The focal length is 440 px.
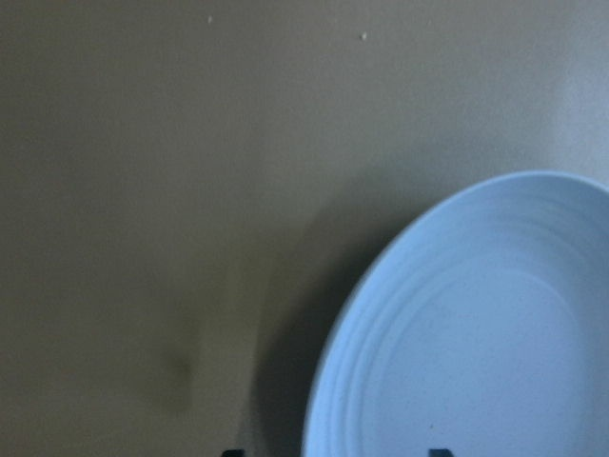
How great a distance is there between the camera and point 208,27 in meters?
0.197

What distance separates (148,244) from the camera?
0.625 ft

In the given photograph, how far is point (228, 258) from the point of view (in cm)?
20.2

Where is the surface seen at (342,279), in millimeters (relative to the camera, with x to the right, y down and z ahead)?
(18, 24, 220)

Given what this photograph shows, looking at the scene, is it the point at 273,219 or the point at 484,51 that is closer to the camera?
the point at 273,219

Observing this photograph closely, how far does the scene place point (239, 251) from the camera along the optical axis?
20.3 centimetres

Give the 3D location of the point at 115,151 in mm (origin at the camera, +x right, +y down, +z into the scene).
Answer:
(-79, -33, 186)

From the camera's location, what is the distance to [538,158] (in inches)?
10.25

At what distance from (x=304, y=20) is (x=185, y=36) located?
0.187 feet

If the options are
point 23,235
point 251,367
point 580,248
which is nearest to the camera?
point 23,235

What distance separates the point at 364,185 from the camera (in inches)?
8.82

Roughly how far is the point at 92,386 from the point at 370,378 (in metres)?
0.124

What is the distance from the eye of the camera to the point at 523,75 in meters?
0.257

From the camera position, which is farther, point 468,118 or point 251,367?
point 468,118

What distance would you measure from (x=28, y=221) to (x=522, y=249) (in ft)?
0.775

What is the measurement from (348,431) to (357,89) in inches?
6.58

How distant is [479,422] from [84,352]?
20.1 cm

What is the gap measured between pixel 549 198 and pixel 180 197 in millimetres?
180

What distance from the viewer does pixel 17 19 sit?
0.570ft

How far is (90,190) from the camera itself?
0.183 meters

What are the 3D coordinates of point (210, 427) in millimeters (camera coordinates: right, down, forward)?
(-43, 89, 200)

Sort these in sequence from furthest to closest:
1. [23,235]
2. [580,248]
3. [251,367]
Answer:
[580,248] > [251,367] > [23,235]
